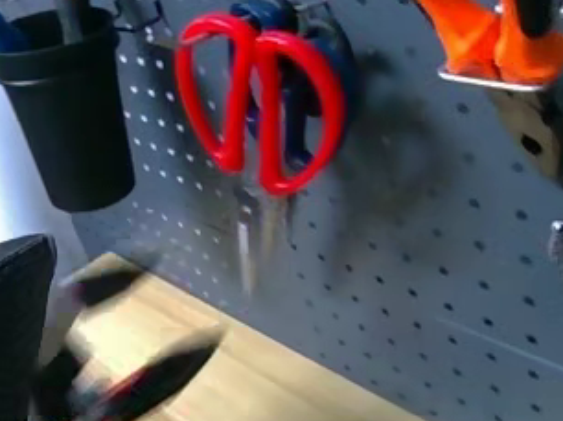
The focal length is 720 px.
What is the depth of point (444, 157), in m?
0.344
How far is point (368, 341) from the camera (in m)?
0.490
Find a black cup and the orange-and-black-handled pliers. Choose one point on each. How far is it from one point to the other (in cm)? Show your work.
Black cup: pixel (61, 89), depth ≈ 42.5 cm
Orange-and-black-handled pliers: pixel (512, 48), depth ≈ 23.2 cm
Offset in the image plane ≈ 19.3 cm
Depth offset = 42.5 - 23.2 = 19.3 cm
Straight-line distance = sqrt(offset in the image plane^2 + depth offset^2) = sqrt(19.3^2 + 19.3^2) = 27.3 cm
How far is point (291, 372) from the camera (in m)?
0.548
